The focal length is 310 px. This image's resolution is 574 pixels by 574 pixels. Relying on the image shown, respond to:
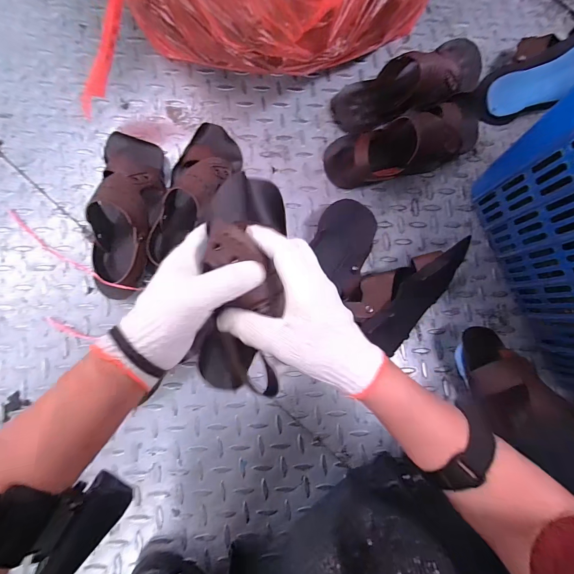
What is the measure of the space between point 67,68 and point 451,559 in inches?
35.40

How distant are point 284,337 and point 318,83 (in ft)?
1.710

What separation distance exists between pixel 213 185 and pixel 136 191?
119mm

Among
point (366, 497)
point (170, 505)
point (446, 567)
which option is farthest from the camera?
point (170, 505)

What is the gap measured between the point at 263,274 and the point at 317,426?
1.104 ft

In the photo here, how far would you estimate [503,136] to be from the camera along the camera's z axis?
1.908ft

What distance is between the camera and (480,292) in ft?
1.775

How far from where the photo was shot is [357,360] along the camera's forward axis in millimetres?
247

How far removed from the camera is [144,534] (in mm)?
454

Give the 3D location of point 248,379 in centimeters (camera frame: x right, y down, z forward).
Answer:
(-5.9, 14.5, 48.6)

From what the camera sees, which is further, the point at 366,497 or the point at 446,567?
the point at 366,497

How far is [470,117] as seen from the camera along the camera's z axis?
56.8 centimetres

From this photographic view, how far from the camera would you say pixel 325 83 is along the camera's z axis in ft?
1.845

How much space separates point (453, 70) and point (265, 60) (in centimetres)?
31.4

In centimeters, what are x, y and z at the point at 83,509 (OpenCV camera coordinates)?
(-14.4, 15.7, 22.0)

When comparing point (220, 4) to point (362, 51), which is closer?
point (220, 4)

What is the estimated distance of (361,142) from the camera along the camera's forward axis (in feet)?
1.563

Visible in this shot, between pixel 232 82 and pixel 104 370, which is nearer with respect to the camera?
pixel 104 370

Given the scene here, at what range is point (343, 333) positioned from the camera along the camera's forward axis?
25.4 centimetres

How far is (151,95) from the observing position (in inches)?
21.41

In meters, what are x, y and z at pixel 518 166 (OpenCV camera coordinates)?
(0.324, -0.169, 0.434)

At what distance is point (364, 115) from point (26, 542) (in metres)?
0.657

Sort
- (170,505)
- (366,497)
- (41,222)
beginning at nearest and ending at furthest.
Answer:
(366,497) → (170,505) → (41,222)
